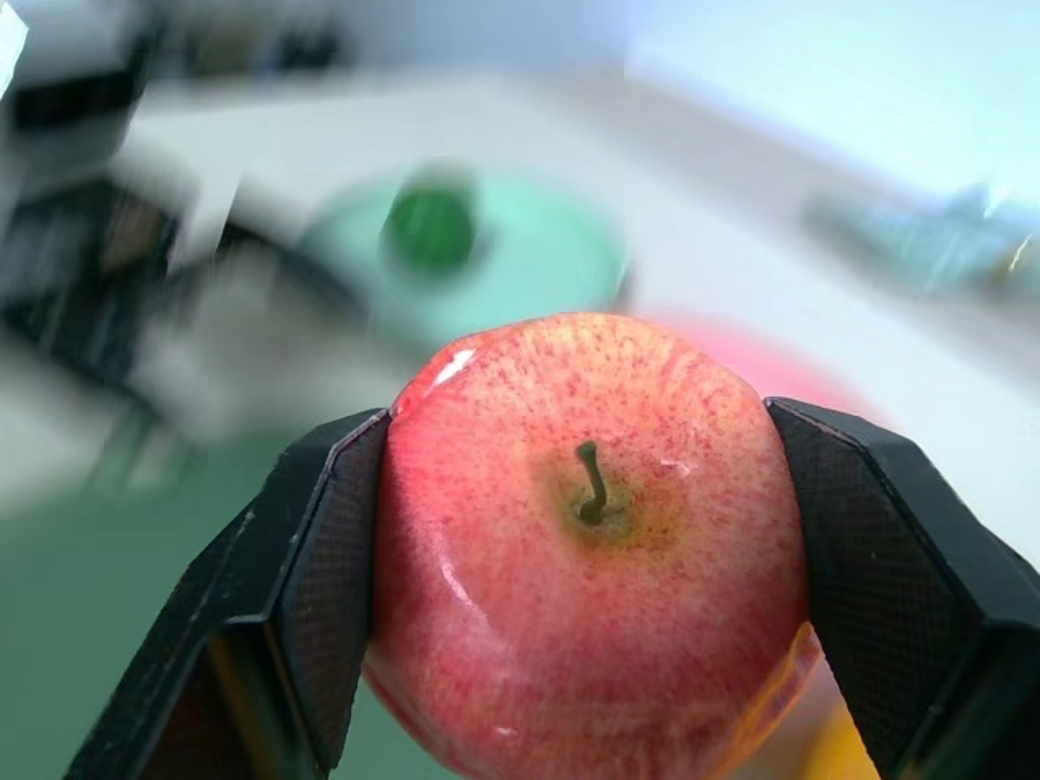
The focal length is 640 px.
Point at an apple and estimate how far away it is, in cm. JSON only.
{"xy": [590, 597], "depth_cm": 7.6}
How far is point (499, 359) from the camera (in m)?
0.10
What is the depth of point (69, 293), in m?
0.19
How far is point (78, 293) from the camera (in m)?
0.19
